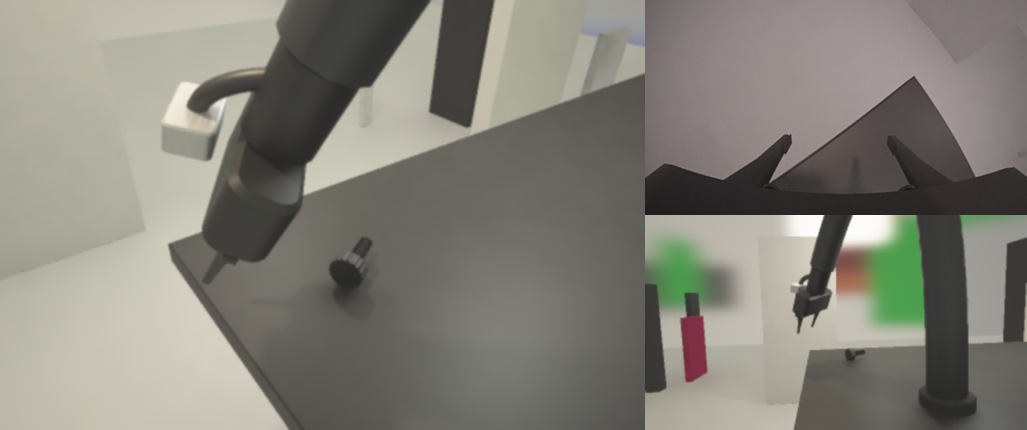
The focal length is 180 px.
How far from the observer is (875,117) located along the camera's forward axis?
0.225 m

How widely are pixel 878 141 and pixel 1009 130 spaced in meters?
2.054

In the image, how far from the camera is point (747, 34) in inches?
38.40

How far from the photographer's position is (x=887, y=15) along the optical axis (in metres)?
1.204

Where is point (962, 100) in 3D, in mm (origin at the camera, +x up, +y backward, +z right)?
(48, -1167, 999)

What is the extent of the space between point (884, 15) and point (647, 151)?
6.409 ft

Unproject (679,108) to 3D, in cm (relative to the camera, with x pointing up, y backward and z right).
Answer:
(-1.5, -80.0, -94.7)

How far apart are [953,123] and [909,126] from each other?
114.4 cm

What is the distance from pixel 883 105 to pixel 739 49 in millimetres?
1029

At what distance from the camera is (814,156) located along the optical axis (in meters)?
0.201

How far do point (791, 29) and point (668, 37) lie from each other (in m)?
1.006

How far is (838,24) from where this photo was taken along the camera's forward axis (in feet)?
3.621

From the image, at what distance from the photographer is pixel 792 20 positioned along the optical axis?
1052 mm

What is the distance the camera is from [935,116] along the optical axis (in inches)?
9.54

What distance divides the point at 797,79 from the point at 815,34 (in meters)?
0.327

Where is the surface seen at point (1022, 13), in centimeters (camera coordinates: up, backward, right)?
(54.8, -53.3, 111.4)

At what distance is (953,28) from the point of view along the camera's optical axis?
107.5 cm

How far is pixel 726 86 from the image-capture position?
2.912 feet
